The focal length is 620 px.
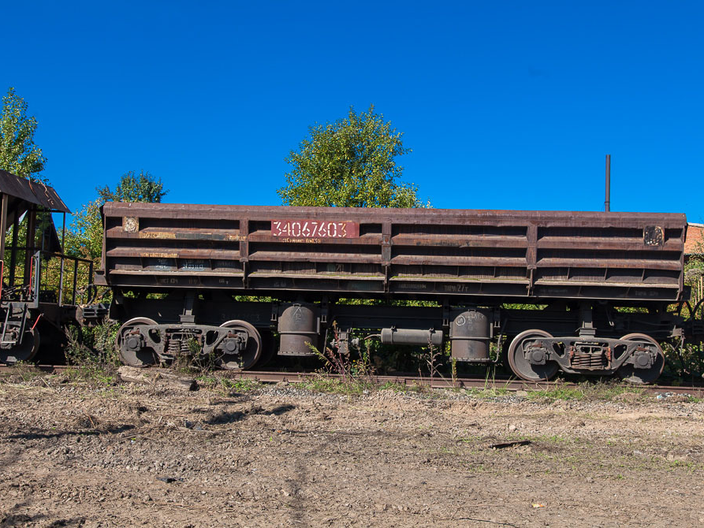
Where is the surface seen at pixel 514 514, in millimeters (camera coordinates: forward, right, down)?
(4131, 1085, 1673)

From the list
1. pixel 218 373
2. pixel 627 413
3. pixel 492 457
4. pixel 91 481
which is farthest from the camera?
pixel 218 373

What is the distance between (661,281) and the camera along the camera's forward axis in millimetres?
9418

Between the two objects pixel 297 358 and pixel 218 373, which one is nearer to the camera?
pixel 218 373

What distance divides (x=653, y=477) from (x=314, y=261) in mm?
5900

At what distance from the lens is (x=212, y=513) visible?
4.11m

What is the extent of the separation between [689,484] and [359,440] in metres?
2.93

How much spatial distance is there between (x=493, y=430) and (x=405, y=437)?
1098mm

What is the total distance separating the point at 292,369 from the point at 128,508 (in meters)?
7.04

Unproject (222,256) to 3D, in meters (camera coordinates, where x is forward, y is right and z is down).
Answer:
(9.86, -2.03, -0.12)

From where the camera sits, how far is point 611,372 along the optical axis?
9.59 meters

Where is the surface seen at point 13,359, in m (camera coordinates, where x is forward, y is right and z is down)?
(10.32, -5.53, 1.56)

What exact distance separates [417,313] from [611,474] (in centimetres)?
537

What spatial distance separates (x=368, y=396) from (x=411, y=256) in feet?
7.60

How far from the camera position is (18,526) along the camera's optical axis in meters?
3.82

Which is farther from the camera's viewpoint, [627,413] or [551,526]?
[627,413]

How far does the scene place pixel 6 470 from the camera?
16.2ft

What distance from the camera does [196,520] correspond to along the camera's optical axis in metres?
3.99

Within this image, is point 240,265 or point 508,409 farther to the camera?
point 240,265

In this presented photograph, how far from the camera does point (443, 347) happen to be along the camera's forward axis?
10.7m

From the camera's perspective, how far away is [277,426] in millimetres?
6834

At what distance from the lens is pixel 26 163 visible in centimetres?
2019

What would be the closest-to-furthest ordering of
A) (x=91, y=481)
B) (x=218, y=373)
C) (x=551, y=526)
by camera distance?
(x=551, y=526) < (x=91, y=481) < (x=218, y=373)
